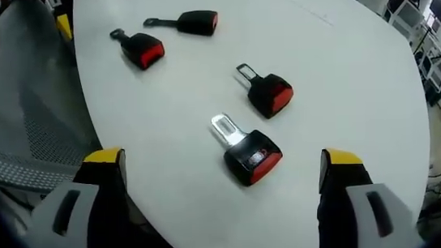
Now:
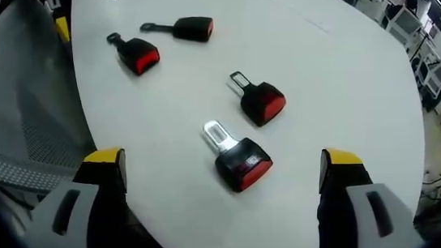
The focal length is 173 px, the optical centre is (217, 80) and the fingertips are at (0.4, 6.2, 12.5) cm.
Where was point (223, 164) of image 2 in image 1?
[232, 158]
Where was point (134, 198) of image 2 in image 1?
[139, 196]
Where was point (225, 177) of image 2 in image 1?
[234, 171]
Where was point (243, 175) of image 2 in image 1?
[253, 168]
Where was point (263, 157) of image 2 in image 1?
[273, 149]
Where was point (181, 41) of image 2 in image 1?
[186, 35]
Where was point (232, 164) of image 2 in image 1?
[242, 158]
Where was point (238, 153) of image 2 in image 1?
[247, 146]
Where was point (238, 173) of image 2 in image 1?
[248, 166]
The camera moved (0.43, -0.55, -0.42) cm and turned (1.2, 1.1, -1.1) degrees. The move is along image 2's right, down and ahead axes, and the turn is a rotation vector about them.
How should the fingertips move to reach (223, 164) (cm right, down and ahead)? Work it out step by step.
Same point in image 1: (232, 158)
Lens distortion: small
Without the rotation = (232, 158) rotated by (-1.2, -1.1, 1.1) degrees = (227, 163)
Shift in x = 227 - 223 = 4 px, too small to triangulate
Estimated depth: about 17.0 cm
Right of the camera: about 0.7 cm
Down from the camera: about 9.1 cm
From the fingertips = (right, down, depth) - fingertips = (0.7, 9.1, 17.0) - (0.4, 6.2, 12.5) = (0.3, 2.9, 4.5) cm
Between the fingers? no
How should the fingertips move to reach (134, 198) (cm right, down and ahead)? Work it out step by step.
Same point in image 1: (139, 196)
Lens distortion: too large to triangulate
Estimated depth: about 14.4 cm
Right of the camera: about -9.4 cm
Down from the camera: about 13.3 cm
From the fingertips = (right, down, depth) - fingertips = (-9.4, 13.3, 14.4) - (0.4, 6.2, 12.5) = (-9.8, 7.1, 1.9) cm
Between the fingers? no
